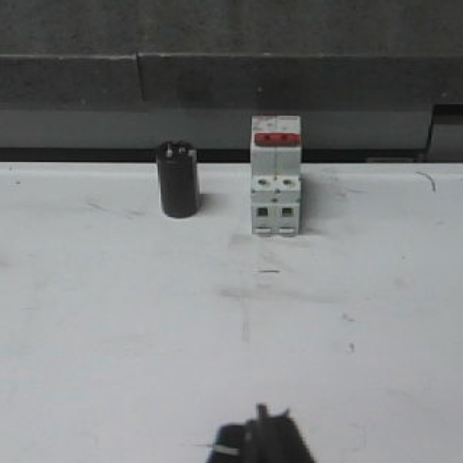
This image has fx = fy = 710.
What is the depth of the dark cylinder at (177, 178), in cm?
53.5
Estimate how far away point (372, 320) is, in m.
0.46
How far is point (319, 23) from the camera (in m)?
0.56
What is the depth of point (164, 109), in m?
0.56
